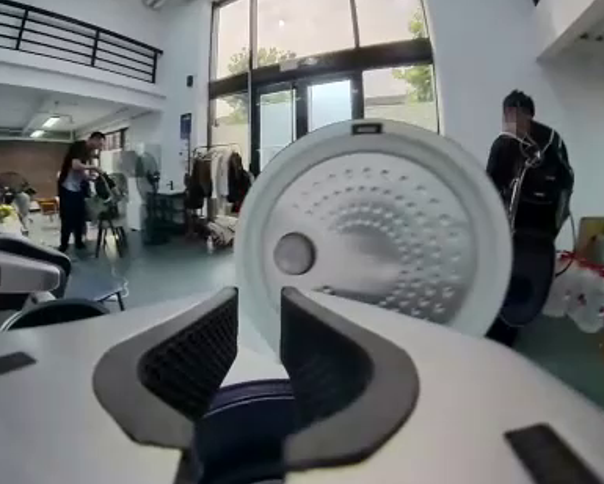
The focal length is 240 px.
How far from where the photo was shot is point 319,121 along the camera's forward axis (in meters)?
2.89

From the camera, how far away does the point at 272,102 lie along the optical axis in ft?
9.97

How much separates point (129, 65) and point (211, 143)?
2237mm

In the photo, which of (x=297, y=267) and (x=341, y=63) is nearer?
(x=297, y=267)

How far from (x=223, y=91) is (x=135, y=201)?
8.547 ft

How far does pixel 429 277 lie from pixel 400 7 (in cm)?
359.6

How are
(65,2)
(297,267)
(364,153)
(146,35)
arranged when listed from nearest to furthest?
(364,153), (297,267), (65,2), (146,35)

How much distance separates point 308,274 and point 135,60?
509.7cm

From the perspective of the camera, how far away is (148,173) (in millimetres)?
3003

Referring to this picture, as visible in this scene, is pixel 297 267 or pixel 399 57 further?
pixel 399 57

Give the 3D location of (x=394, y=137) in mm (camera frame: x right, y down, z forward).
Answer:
(85, -87, 193)

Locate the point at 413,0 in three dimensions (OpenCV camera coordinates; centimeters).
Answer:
(159.8, -283.4, 192.3)

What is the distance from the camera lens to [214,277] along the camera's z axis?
2557 mm

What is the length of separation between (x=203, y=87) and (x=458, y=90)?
3.74m

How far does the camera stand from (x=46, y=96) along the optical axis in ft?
7.04

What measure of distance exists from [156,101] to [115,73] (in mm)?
969

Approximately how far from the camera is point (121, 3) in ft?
6.75

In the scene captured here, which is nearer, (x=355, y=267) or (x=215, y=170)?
(x=355, y=267)

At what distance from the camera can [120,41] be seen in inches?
94.15

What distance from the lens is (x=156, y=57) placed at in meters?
3.15

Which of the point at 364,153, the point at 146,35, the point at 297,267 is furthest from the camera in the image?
the point at 146,35

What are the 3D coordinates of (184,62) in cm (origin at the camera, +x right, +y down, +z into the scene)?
(-205.7, -312.7, 306.0)

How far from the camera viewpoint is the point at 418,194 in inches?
8.20
